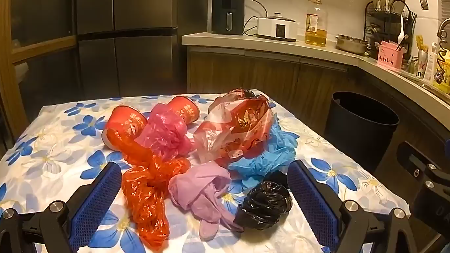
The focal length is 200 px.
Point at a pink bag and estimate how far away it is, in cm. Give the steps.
Position in the image: (165, 133)
Endpoints: (147, 120), (191, 151)
Apparent size = √((191 − 147)² + (151 − 120)²) = 54 px
Real size ≈ 9.2 cm
Distance from the camera = focal length × real size ÷ apparent size = 200 × 9.2 ÷ 54 = 34.1 cm
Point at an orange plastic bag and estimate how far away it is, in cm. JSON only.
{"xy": [146, 189], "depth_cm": 22.1}
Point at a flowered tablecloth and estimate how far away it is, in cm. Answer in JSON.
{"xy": [51, 153], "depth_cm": 30.7}
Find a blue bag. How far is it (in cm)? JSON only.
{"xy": [267, 156], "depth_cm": 30.4}
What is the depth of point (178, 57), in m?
1.041
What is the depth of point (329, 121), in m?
0.469
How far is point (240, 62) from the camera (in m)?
1.031
